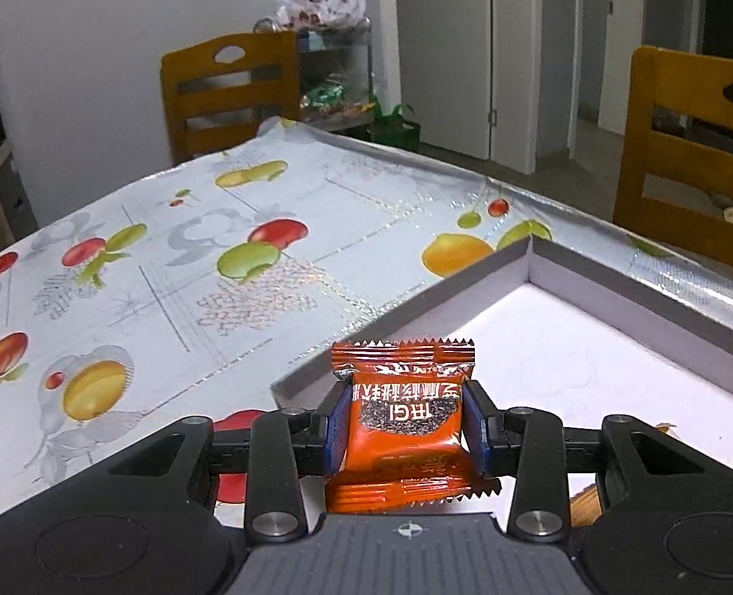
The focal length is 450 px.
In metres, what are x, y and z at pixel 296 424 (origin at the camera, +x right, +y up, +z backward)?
(-0.018, -0.031, -0.108)

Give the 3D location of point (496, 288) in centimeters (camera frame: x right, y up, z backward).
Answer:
(8.2, 0.6, -27.7)

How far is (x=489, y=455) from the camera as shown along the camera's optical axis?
101mm

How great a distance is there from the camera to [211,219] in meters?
0.432

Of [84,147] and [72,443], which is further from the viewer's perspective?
[84,147]

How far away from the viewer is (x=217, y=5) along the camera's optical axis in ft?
3.565

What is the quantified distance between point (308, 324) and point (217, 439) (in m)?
0.194

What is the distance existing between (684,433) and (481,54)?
242.9 centimetres

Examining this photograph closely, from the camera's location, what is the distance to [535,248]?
28.0 centimetres

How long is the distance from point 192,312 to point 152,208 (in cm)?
23.4

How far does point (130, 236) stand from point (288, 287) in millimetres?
228

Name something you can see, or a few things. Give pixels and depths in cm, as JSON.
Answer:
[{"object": "orange-red snack packet", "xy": [407, 413], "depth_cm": 14.1}, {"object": "table", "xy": [129, 293], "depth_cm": 34.5}, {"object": "shallow white box", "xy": [526, 257], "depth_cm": 28.4}]

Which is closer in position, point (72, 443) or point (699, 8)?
point (72, 443)

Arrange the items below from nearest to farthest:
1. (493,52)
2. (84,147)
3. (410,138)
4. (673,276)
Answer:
(673,276) → (84,147) → (410,138) → (493,52)

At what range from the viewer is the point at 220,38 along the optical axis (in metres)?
1.076

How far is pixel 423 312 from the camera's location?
9.61 inches

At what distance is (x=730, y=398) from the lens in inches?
7.42

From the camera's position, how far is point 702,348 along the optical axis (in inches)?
7.93
